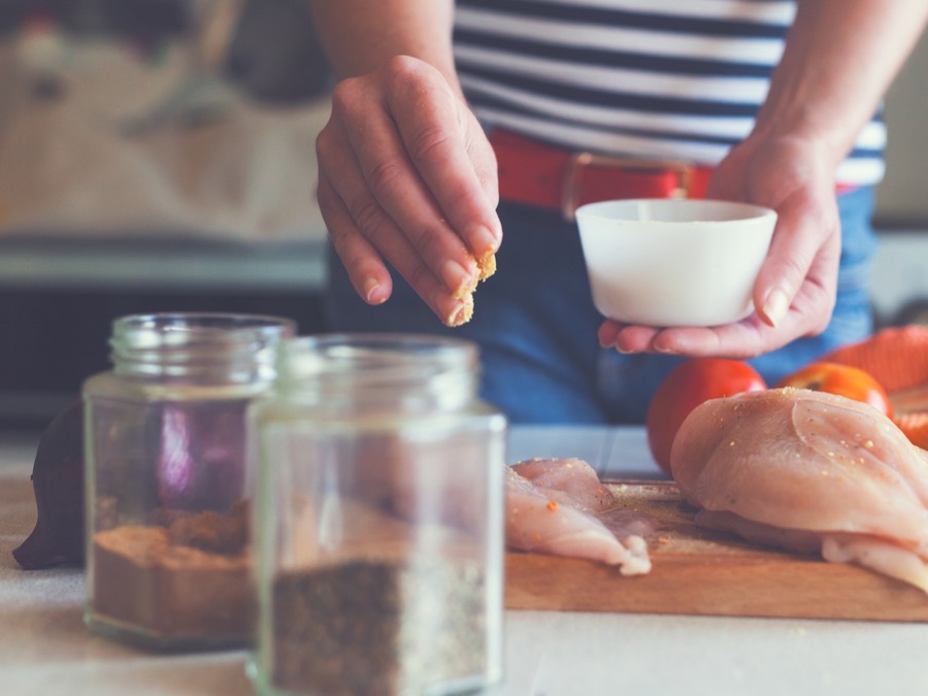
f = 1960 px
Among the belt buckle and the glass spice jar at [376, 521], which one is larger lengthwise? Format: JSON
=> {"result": "glass spice jar"}
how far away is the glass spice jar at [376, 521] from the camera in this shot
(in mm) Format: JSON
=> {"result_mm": 657}
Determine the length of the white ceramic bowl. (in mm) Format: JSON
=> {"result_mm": 79}
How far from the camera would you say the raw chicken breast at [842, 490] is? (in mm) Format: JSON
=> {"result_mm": 747}
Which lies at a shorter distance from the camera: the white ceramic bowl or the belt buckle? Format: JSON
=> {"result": "white ceramic bowl"}
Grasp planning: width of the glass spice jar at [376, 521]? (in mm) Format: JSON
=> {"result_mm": 83}
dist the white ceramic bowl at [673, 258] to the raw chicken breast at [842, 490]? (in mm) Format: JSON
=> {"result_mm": 158}
